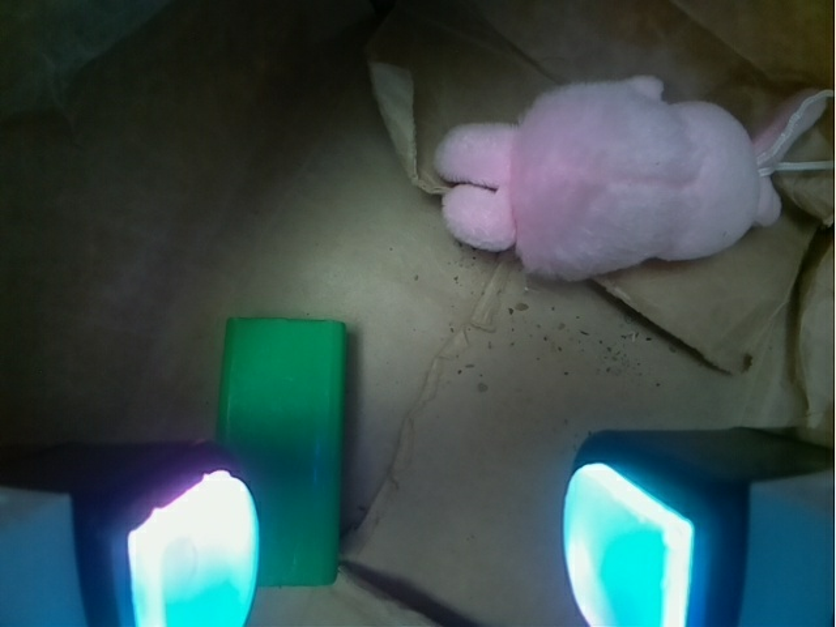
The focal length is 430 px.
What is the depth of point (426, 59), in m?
0.13
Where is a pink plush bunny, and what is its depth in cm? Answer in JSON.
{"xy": [614, 176], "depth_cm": 8.5}
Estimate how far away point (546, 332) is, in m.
0.13
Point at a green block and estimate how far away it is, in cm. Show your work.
Location: (282, 384)
Opposite edges: (274, 585), (284, 320)
Span in the image = sqrt((284 - 274)^2 + (585 - 320)^2) = 265 px
Actual span: about 6.4 cm
Distance from the camera = focal length * actual span / span in the image = 430 * 6.4 / 265 = 10.4 cm
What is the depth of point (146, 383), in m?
0.13
